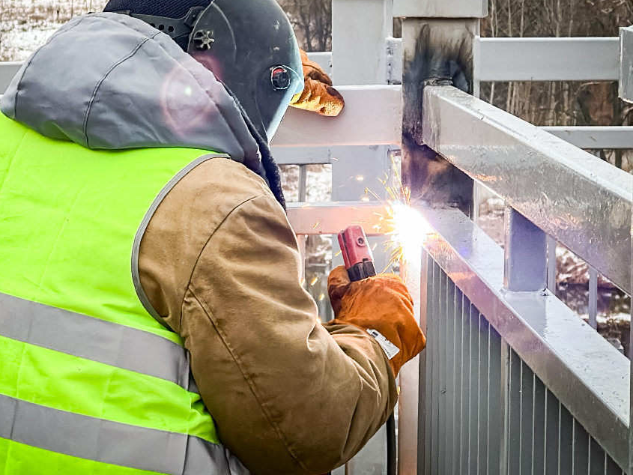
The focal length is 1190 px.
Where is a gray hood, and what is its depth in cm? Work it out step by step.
Pixel: (126, 91)
Endpoints: (23, 67), (246, 120)
Apparent size = sqrt((246 - 23)**2 + (120 - 67)**2) = 229 px
Real size ~ 37.3 cm
Depth = focal length * real size / apparent size = 1190 * 37.3 / 229 = 193.8 cm
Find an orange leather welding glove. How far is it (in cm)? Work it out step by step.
Pixel: (378, 311)
Endpoints: (331, 271), (422, 348)
Apparent size = sqrt((422 - 331)**2 + (348 - 271)**2) = 119 px
Real size ~ 23.6 cm
Depth = focal length * real size / apparent size = 1190 * 23.6 / 119 = 236.0 cm
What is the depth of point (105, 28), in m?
1.964
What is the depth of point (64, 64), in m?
1.938
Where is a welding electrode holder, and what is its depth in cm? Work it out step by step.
Pixel: (356, 253)
Endpoints: (349, 226), (362, 279)
Apparent size = sqrt((362 - 349)**2 + (279 - 226)**2) = 55 px
Real size ~ 11.4 cm
Depth = focal length * real size / apparent size = 1190 * 11.4 / 55 = 246.7 cm
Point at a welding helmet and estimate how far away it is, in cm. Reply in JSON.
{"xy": [251, 53], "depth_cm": 216.9}
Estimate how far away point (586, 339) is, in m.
1.802
